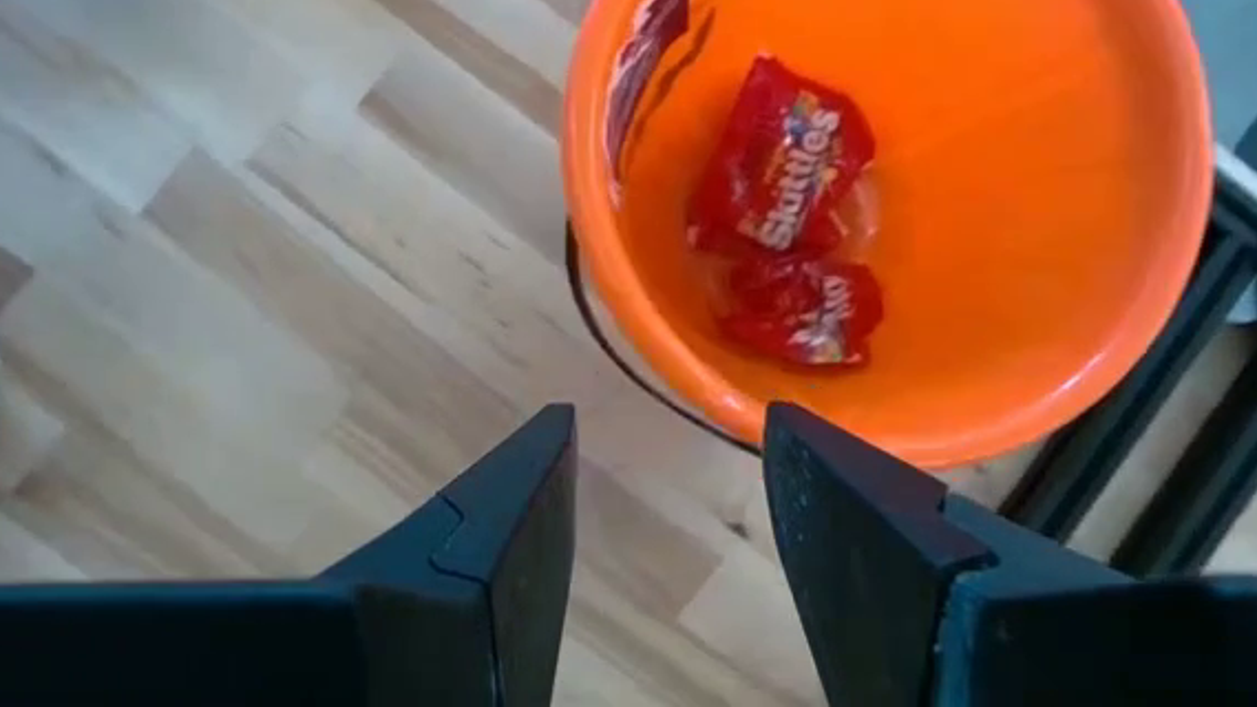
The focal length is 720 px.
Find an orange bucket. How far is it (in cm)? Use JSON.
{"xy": [886, 177], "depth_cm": 29.7}
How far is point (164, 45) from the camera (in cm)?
30.2
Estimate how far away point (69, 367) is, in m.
0.297
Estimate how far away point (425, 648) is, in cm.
4.3
